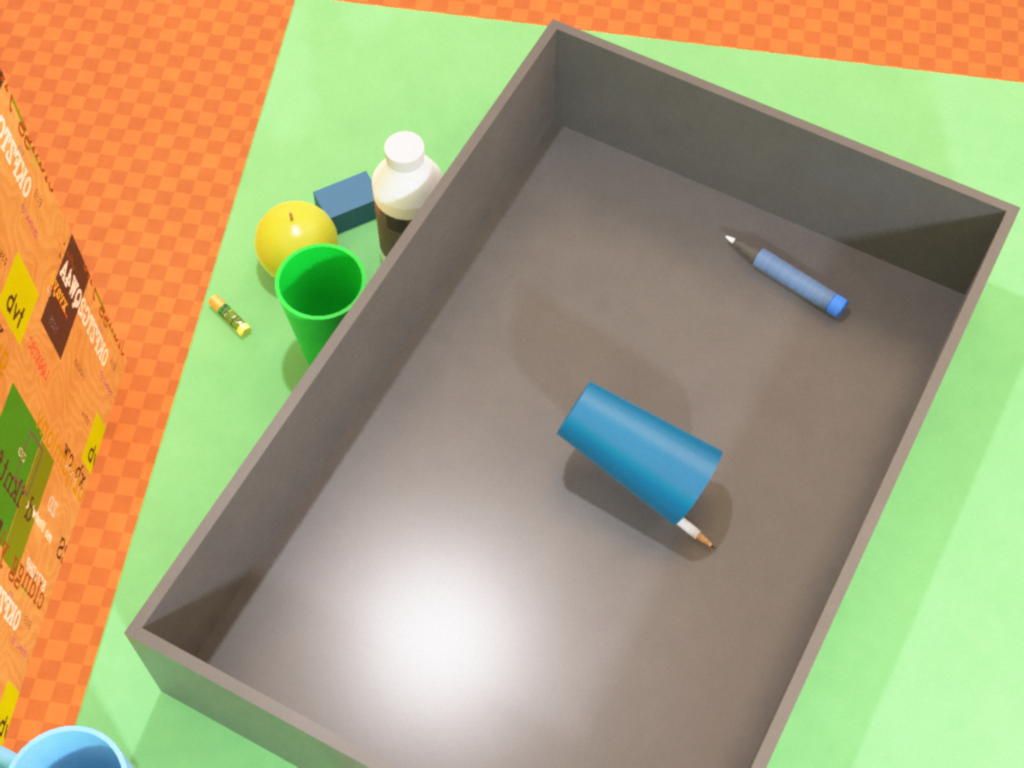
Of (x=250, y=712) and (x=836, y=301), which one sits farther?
(x=836, y=301)

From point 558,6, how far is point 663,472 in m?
1.531

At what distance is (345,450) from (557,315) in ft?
0.681

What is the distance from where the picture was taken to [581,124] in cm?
130.6

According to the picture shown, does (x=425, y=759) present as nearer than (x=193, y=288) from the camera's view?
Yes

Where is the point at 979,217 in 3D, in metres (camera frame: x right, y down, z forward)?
(0.360, -0.128, 1.154)

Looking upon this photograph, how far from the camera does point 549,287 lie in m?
1.237

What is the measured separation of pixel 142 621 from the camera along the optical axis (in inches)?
38.15

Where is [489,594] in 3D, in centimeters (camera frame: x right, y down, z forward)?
(-1.7, 15.5, 110.4)

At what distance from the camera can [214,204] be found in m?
2.248

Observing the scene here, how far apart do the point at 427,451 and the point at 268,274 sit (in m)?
0.215

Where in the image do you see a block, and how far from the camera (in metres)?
[348,202], 1.250 metres

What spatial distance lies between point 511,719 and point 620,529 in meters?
0.168

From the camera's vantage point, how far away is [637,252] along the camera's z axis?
1255 mm

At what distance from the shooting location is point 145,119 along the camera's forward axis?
2328 mm

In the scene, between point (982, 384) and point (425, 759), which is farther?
point (982, 384)

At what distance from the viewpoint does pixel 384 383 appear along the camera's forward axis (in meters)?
1.191

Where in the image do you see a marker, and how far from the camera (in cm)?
[793, 278], 122.4 cm

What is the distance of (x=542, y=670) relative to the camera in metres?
1.075
